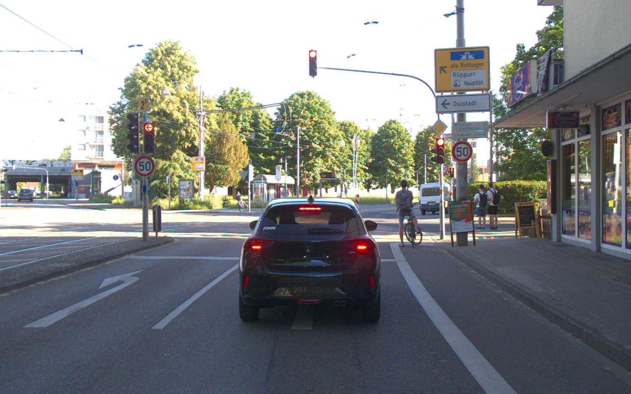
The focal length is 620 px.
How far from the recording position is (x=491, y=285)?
1015cm

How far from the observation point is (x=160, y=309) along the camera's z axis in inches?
317

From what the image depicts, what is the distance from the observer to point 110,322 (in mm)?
7232

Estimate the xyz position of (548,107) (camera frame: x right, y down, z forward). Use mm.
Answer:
(5437, -2000, 14233)

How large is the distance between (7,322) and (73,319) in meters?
0.72

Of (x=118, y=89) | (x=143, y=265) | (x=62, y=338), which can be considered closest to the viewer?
(x=62, y=338)

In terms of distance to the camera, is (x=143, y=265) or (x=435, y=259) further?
(x=435, y=259)

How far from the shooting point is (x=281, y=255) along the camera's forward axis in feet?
23.1

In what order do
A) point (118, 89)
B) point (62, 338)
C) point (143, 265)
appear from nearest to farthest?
point (62, 338)
point (143, 265)
point (118, 89)

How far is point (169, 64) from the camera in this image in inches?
2302

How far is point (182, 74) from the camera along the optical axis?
58.7 metres

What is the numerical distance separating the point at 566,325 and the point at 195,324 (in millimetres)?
4336

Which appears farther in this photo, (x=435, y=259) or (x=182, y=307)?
(x=435, y=259)

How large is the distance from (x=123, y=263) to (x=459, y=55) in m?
10.6

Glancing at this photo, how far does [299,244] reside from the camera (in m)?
7.07

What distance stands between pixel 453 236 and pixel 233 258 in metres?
10.1

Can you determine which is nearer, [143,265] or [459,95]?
[143,265]

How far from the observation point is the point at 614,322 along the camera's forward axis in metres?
6.67

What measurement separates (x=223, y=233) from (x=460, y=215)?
1932 cm

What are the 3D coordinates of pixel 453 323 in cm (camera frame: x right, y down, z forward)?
(164, 144, 729)

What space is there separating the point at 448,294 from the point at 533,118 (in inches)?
353

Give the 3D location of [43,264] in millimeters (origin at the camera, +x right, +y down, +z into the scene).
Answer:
(-5148, 1227, 11841)

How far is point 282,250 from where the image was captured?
22.7 ft
